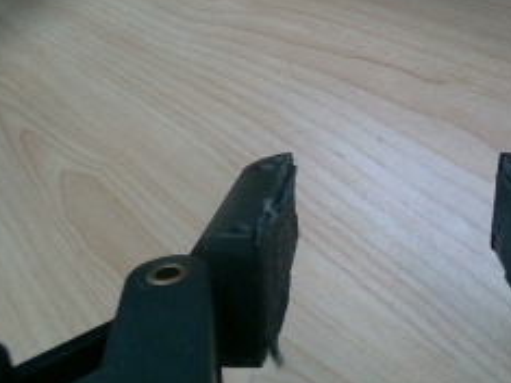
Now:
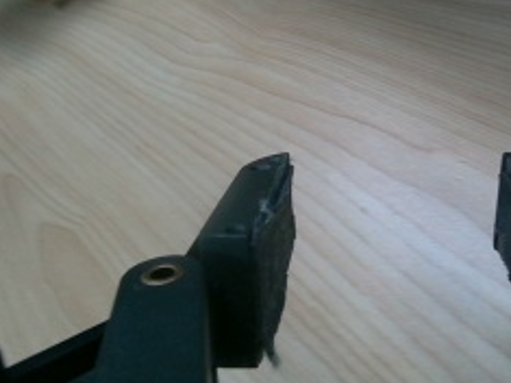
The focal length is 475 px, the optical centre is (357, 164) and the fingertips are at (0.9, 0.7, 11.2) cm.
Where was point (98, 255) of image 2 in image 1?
[122, 197]
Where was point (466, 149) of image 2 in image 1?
[477, 79]
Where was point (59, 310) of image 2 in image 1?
[86, 247]
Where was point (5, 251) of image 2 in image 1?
[27, 199]
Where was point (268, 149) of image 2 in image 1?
[283, 92]
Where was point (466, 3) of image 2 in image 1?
out of view
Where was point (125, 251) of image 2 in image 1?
[148, 191]
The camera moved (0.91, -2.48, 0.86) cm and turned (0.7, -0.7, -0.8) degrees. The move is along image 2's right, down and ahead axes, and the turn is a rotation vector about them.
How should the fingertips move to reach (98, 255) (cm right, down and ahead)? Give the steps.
In image 1: (122, 197)
Lens distortion: small
Corrected for the turn = (122, 197) rotated by (-0.7, 0.7, 0.8) degrees = (129, 199)
Disparity in y = 199 - 255 = -56 px
Pixels from centre = 199 - 164 = 35 px
Depth = (focal length * move down - pixels from centre * move ahead) / disparity = (475 * (-2.48) - 35 * 0.86) / (-56) = (-1178 - 30.1) / (-56) = -1208.1 / (-56) = 21.6 cm
Right of the camera = (x - centre x) * depth / focal length = (98 - 357) * 21.6 / 475 = -11.8 cm
Down from the camera = (y - centre y) * depth / focal length = (255 - 164) * 21.6 / 475 = 4.1 cm
From the fingertips = (right, down, depth) - fingertips = (-11.8, 4.1, 21.6) - (0.9, 0.7, 11.2) = (-12.7, 3.4, 10.4) cm
Between the fingers? no
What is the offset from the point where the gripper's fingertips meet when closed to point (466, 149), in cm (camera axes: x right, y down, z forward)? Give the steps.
In image 1: (477, 79)
Lens distortion: small
Corrected for the turn = (477, 79) rotated by (-0.7, 0.7, 0.8) degrees = (484, 86)
Disparity in y = 86 - 149 = -63 px
Pixels from centre = 86 - 164 = -78 px
Depth = (focal length * move down - pixels from centre * move ahead) / disparity = (475 * (-2.48) - (-78) * 0.86) / (-63) = (-1178 - (-67.08)) / (-63) = -1110.92 / (-63) = 17.6 cm
Right of the camera = (x - centre x) * depth / focal length = (466 - 357) * 17.6 / 475 = 4.0 cm
Down from the camera = (y - centre y) * depth / focal length = (149 - 164) * 17.6 / 475 = -0.6 cm
From the fingertips = (right, down, depth) - fingertips = (4.0, -0.6, 17.6) - (0.9, 0.7, 11.2) = (3.1, -1.3, 6.4) cm
Between the fingers? no
